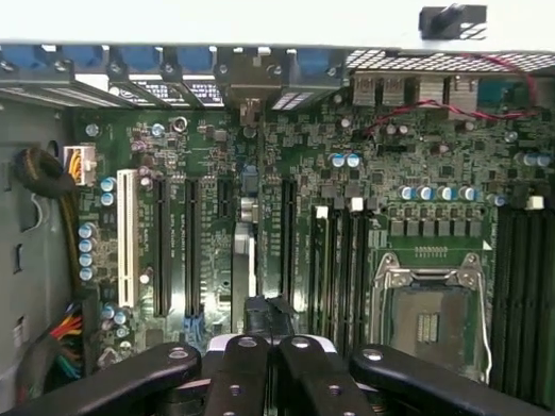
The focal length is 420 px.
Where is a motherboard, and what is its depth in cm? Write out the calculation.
Position in the image: (348, 206)
Edges: (79, 216), (498, 233)
Span in the image = √((498 - 79)² + (233 - 216)²) = 419 px
Actual span ≈ 27.5 cm
Distance from the camera = focal length × actual span / span in the image = 420 × 27.5 / 419 = 27.6 cm
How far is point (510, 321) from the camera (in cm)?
27.8
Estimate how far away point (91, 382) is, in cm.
8.7
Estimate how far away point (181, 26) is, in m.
0.12
